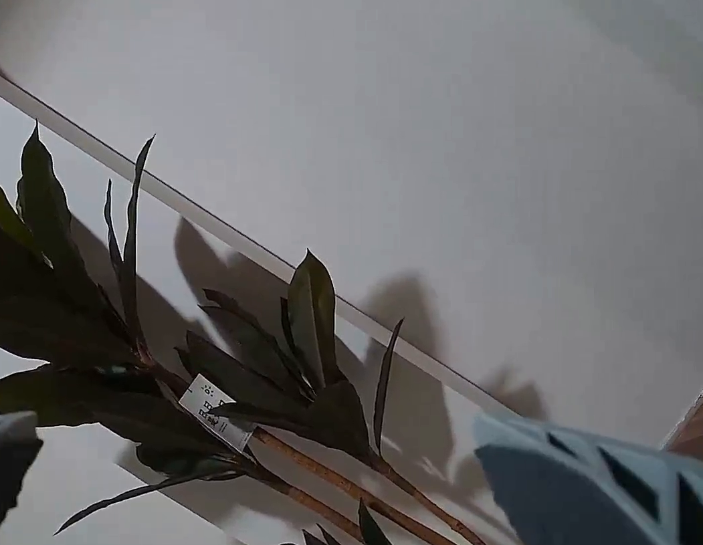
<question>Which is closer: the surface at (x=669, y=28), the surface at (x=463, y=362)?
A) the surface at (x=669, y=28)
B) the surface at (x=463, y=362)</question>
<answer>A) the surface at (x=669, y=28)</answer>
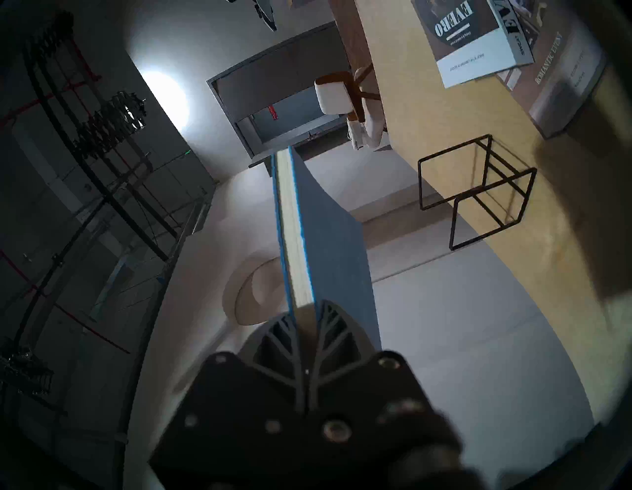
<question>Which is closer: the surface at (x=141, y=354), the surface at (x=205, y=181)?
A) the surface at (x=205, y=181)
B) the surface at (x=141, y=354)</question>
<answer>B) the surface at (x=141, y=354)</answer>
